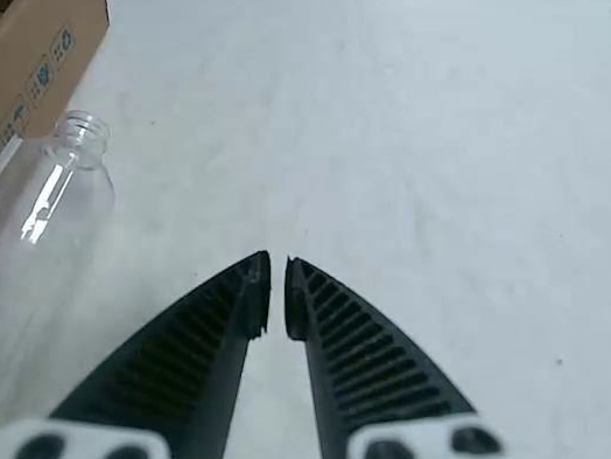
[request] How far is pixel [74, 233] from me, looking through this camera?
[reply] 189 mm
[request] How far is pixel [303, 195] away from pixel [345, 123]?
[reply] 45 mm
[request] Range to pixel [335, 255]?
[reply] 193 mm
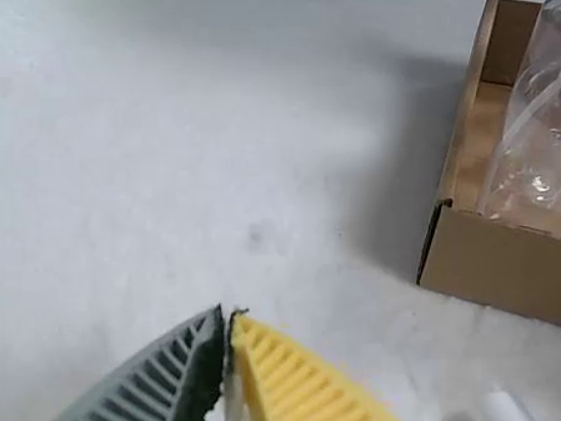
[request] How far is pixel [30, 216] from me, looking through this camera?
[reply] 256 mm
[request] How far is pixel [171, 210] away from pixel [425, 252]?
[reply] 114 mm
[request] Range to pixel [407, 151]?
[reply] 284 mm
